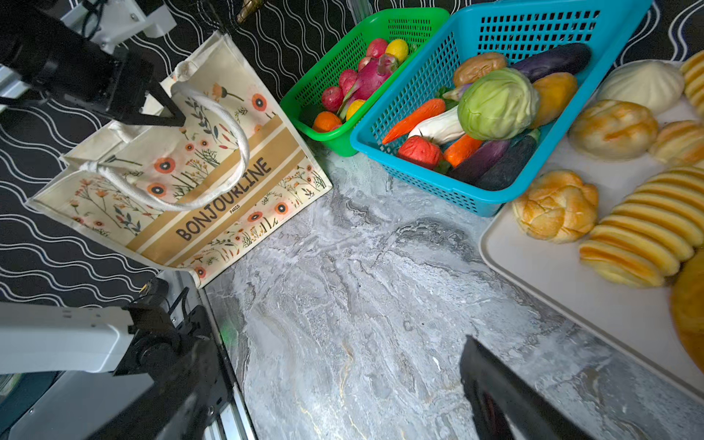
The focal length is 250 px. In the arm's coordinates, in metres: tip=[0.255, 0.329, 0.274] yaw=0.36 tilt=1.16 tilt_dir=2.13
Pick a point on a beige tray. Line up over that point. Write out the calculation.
Beige tray: at (624, 314)
Going straight down, the gripper lands at: (428, 391)
Offset right in the picture ~ 0.208 m
Offset up in the picture ~ 0.055 m
Picture right, in the arm's axes = (cos(yaw), sin(yaw)) = (cos(0.36), sin(0.36)) = (0.936, 0.352)
Picture up, in the arm's axes = (-sin(yaw), cos(yaw)) = (-0.352, 0.936)
Move = offset right * picture right + offset up * picture up = 0.208 * (0.936, 0.352) + 0.055 * (-0.352, 0.936) = (0.175, 0.125) m
Goal = tip + move = (0.255, 0.329) + (0.175, 0.125) = (0.430, 0.454) m
Length of the move = sqrt(0.175**2 + 0.125**2) = 0.215 m
Already lined up (within 0.02 m)? 0.215 >= 0.02, so no
